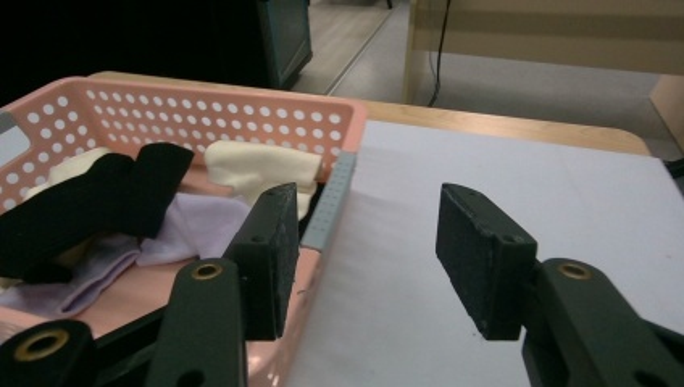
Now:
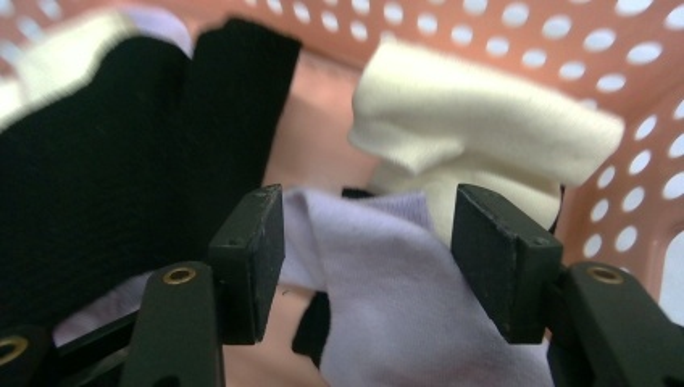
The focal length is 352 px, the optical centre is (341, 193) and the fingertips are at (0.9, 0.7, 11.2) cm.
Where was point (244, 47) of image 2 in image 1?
[161, 150]
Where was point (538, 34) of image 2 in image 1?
[283, 134]
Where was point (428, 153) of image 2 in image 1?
[242, 180]
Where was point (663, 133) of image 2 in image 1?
[340, 162]
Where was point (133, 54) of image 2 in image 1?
[110, 158]
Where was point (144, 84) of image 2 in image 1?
[113, 168]
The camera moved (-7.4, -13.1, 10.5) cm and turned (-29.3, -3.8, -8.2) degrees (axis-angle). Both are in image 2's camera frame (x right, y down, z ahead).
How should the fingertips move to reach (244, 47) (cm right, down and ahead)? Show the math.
Same point in image 1: (161, 150)
Lens distortion: small
With the camera's turn undone = (161, 150) rotated by (29.3, 3.8, 8.2) degrees = (174, -92)
Shift in y = -92 - 47 = -139 px
Pixels from centre = -92 - 193 = -285 px
Depth = (focal length · move down - pixels from centre · move ahead) / shift = (352 · (-13.1) - (-285) · 10.5) / (-139) = (-4611.2 - (-2992.5)) / (-139) = -1618.7 / (-139) = 11.6 cm
Right of the camera = (x - centre x) · depth / focal length = (244 - 341) · 11.6 / 352 = -3.2 cm
Down from the camera = (y - centre y) · depth / focal length = (47 - 193) · 11.6 / 352 = -4.8 cm
Offset = (right, down, depth) - fingertips = (-3.2, -4.8, 11.6) - (0.9, 0.7, 11.2) = (-4.1, -5.5, 0.4) cm
If I closed now, would that point be between the fingertips? no
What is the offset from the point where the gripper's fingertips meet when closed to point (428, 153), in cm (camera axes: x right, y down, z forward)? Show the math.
Same point in image 1: (242, 180)
Lens distortion: small
With the camera's turn undone = (242, 180) rotated by (29.3, 3.8, 8.2) degrees = (270, -35)
Shift in y = -35 - 153 = -188 px
Pixels from centre = -35 - 193 = -228 px
Depth = (focal length · move down - pixels from centre · move ahead) / shift = (352 · (-13.1) - (-228) · 10.5) / (-188) = (-4611.2 - (-2394)) / (-188) = -2217.2 / (-188) = 11.8 cm
Right of the camera = (x - centre x) · depth / focal length = (428 - 341) · 11.8 / 352 = 2.9 cm
Down from the camera = (y - centre y) · depth / focal length = (153 - 193) · 11.8 / 352 = -1.3 cm
Offset = (right, down, depth) - fingertips = (2.9, -1.3, 11.8) - (0.9, 0.7, 11.2) = (2.0, -2.0, 0.6) cm
If I closed now, would that point be between the fingertips? maybe
